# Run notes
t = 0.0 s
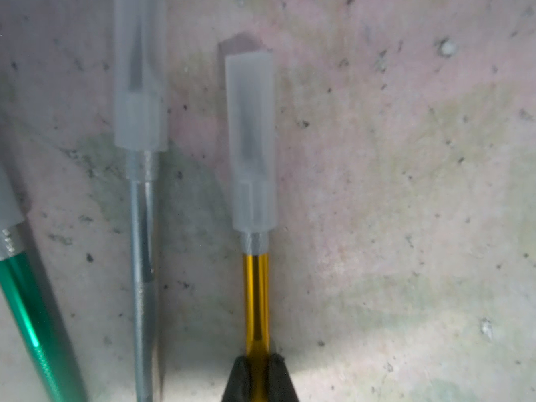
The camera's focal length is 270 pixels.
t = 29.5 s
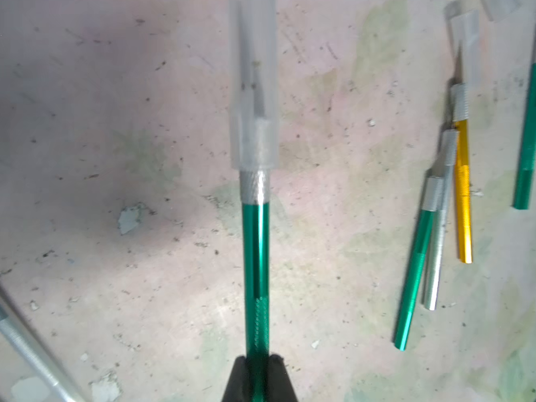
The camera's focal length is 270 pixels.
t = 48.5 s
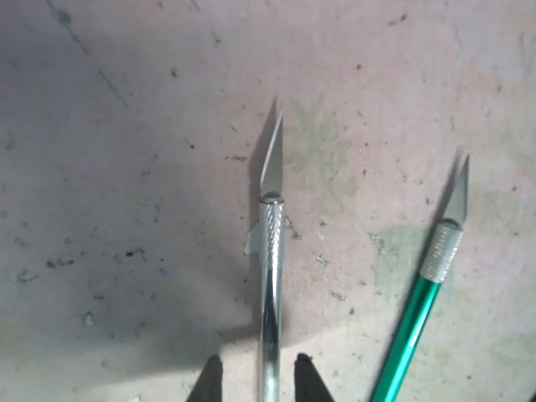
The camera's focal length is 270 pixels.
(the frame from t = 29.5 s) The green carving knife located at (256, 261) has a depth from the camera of 7.9 centimetres.
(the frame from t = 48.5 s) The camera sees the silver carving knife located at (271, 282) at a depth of 9.0 centimetres.
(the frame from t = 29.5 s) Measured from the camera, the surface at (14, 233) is 11.5 centimetres away.
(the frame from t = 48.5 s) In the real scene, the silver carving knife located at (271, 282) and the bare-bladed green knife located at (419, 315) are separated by 6.0 centimetres, point to point.
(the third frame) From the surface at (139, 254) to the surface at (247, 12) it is 6.9 centimetres.
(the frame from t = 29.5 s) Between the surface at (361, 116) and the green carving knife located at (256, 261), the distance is 11.4 centimetres.
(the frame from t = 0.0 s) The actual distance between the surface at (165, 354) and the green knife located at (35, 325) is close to 3.9 centimetres.
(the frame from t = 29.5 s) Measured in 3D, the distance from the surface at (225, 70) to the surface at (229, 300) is 11.4 centimetres.
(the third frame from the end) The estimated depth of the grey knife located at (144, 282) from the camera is 7.8 centimetres.
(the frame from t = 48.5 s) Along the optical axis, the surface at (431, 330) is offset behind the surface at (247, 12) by 4.8 centimetres.
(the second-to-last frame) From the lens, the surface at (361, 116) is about 15.7 centimetres away.
